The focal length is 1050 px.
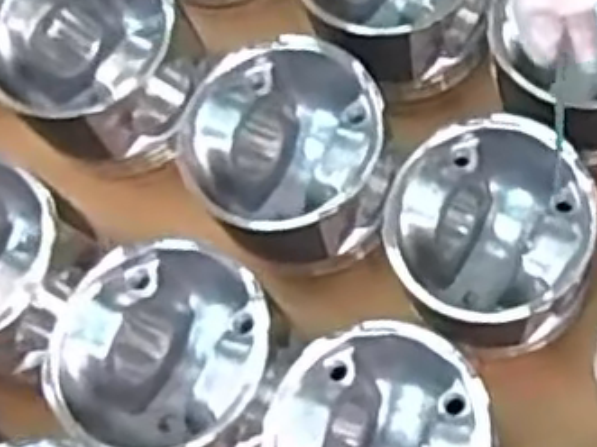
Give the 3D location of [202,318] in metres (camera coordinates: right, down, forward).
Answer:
(-0.042, 0.044, 0.515)

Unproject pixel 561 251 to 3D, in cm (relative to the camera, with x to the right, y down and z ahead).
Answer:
(11.4, 1.3, 45.0)

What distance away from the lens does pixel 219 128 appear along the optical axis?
50.4 cm

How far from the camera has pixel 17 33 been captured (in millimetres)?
544

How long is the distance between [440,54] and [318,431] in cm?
20.2

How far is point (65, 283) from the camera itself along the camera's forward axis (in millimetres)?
501

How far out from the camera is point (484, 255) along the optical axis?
1.616ft

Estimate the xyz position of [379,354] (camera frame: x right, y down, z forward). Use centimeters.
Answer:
(3.7, 5.8, 47.4)

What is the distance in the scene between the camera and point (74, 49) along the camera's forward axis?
1.857ft

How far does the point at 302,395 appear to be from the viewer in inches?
17.71

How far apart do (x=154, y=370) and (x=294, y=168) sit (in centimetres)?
11.8

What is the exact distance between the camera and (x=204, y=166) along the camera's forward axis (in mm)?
513

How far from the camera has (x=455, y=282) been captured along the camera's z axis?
492 mm

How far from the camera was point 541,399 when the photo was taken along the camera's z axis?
499 millimetres
